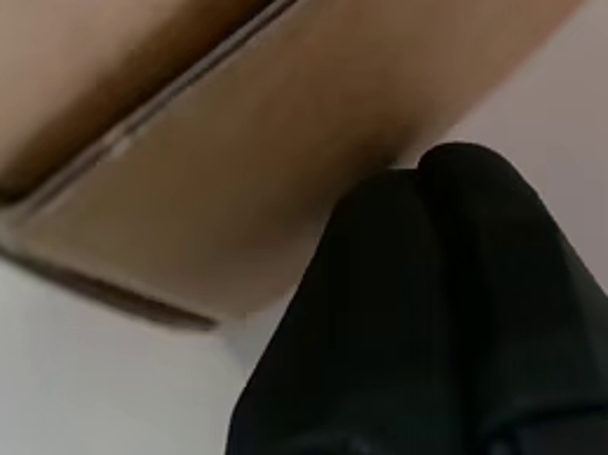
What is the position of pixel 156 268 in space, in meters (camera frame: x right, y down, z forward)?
(-0.012, 0.003, 0.074)

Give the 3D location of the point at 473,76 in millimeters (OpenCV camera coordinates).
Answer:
(15, -14, 81)

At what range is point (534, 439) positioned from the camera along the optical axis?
0.06m

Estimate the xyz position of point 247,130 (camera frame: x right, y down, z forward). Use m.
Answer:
(-0.004, -0.007, 0.065)

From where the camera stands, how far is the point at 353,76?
0.07m

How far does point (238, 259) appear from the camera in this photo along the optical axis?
82 mm

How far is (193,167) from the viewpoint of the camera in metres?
0.07

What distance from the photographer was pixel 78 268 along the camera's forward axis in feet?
0.22

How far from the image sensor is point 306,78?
0.06 metres

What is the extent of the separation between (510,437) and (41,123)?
0.114 feet

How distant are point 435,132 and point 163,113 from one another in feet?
0.11

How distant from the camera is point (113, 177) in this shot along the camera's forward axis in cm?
5.9

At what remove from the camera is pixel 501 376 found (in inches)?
2.42

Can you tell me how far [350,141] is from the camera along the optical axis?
0.08m
